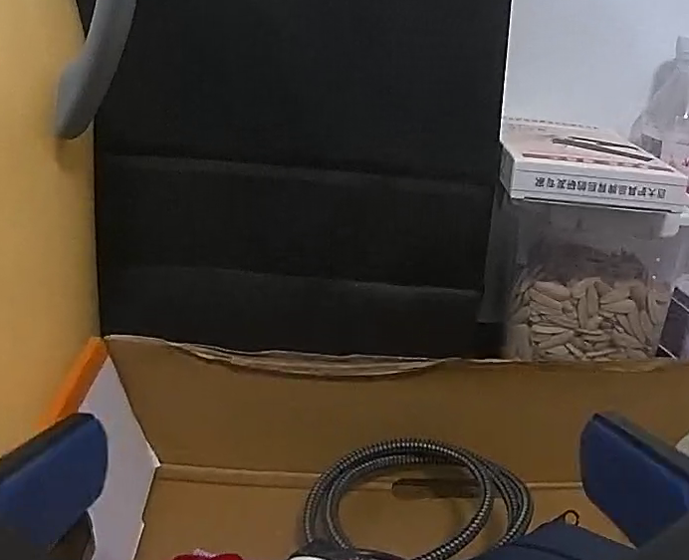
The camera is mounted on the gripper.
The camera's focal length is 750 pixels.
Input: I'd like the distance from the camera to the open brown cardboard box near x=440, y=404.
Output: About 32.3 cm
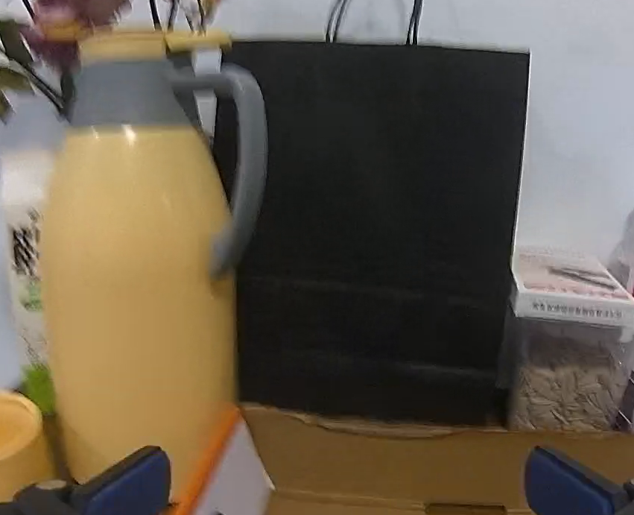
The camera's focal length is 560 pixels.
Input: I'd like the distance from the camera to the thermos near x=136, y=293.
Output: About 31.8 cm
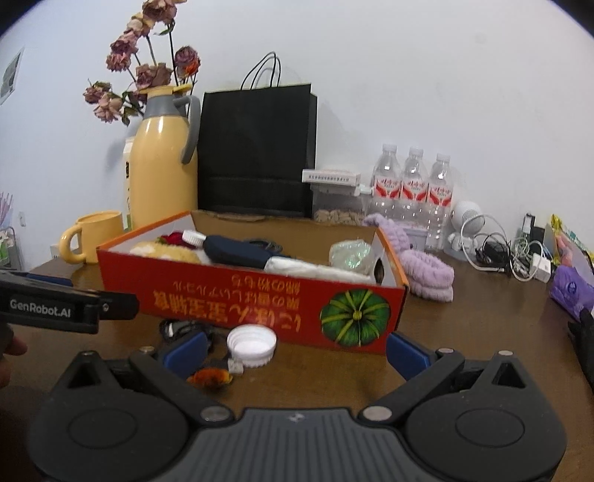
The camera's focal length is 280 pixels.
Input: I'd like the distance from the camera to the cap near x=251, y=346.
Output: About 21.8 cm
